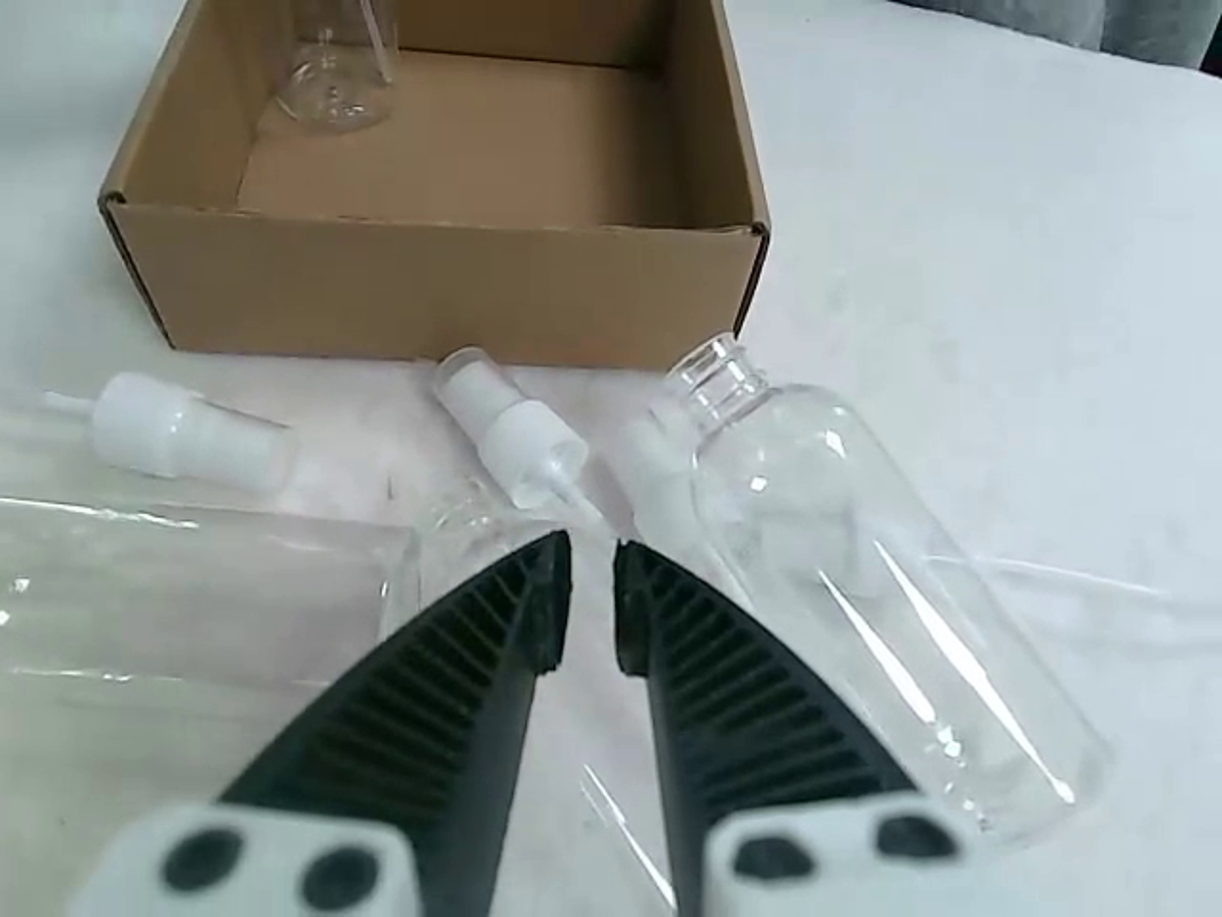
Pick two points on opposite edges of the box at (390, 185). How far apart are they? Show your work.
Real span ≈ 16.0 cm
Opposite edges: (104, 185), (760, 185)
Span in pixels = 760 - 104 = 656 px
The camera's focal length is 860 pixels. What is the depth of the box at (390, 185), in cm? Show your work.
Distance from the camera = focal length · real span / span in pixels = 860 · 16.0 / 656 = 21.0 cm
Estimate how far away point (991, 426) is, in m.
0.269
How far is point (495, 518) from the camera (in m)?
0.221
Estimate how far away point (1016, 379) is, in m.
0.284
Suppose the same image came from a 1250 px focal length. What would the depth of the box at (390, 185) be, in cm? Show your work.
Distance from the camera = focal length · real span / span in pixels = 1250 · 16.0 / 656 = 30.5 cm
